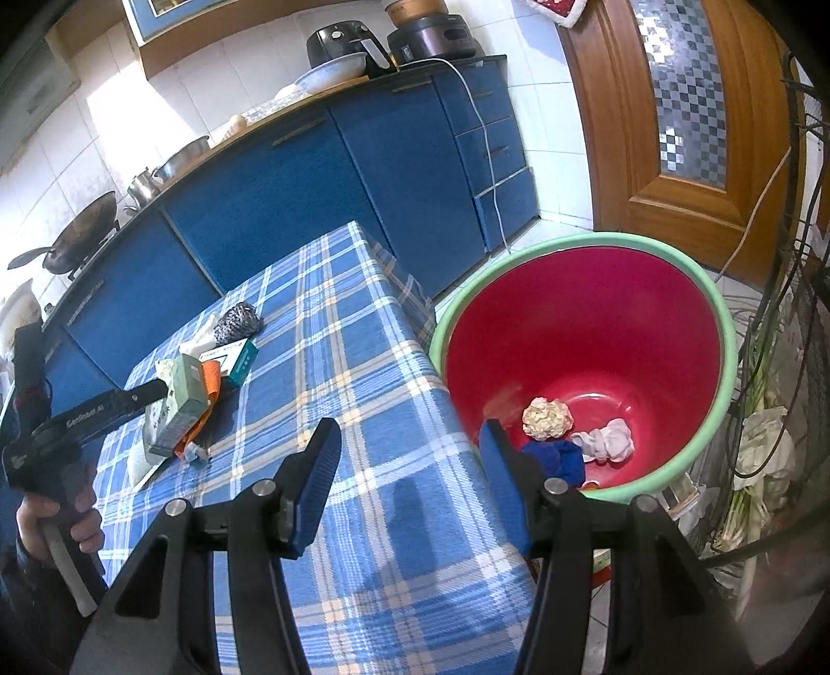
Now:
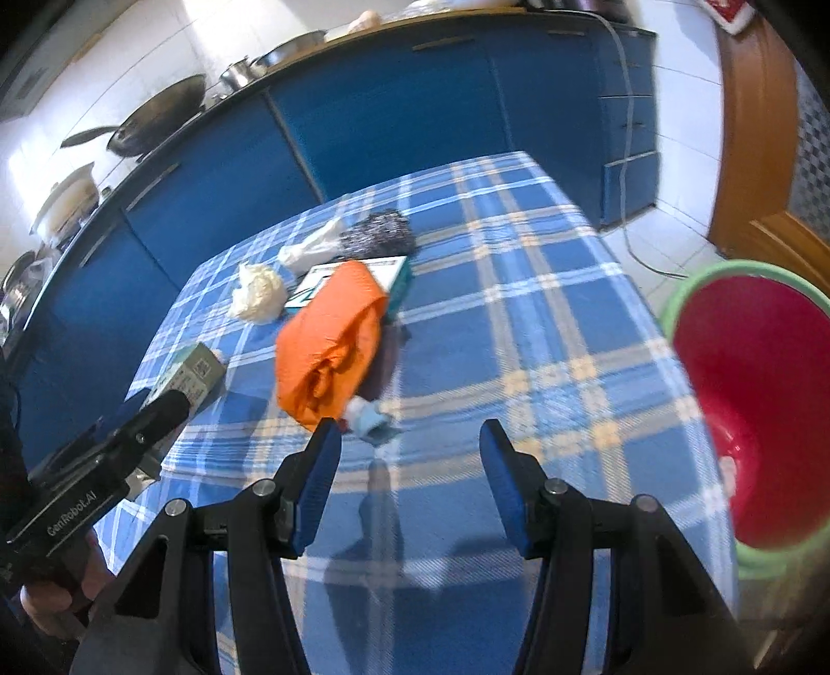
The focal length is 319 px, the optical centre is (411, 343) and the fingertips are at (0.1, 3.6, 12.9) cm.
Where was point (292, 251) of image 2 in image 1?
[188, 346]
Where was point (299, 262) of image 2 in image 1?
[193, 352]
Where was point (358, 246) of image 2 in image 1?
[222, 335]
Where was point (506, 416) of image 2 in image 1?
[295, 421]
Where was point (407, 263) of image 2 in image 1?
[250, 342]
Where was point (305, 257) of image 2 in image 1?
[196, 348]
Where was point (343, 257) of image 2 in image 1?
[217, 344]
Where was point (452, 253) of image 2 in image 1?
[283, 324]
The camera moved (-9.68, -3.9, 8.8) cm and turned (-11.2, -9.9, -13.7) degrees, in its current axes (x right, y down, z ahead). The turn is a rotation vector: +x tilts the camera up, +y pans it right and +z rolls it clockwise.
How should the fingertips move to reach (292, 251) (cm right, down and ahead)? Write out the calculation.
In image 1: (188, 346)
Lens distortion: too large to triangulate
Depth ≈ 27.0 cm
Right of the camera ≈ -10.9 cm
Down from the camera ≈ -8.4 cm
Offset = (right, down, depth) - fingertips = (-10.9, -8.4, 27.0) - (0.1, 3.6, 12.9) = (-11.0, -12.0, 14.1) cm
If I closed now, would that point be between the fingertips? no
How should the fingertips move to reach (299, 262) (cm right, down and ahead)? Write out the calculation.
In image 1: (193, 352)
Lens distortion: too large to triangulate
Depth ≈ 27.4 cm
Right of the camera ≈ -10.3 cm
Down from the camera ≈ -7.4 cm
Offset = (right, down, depth) - fingertips = (-10.3, -7.4, 27.4) - (0.1, 3.6, 12.9) = (-10.4, -11.0, 14.5) cm
If I closed now, would that point be between the fingertips? no
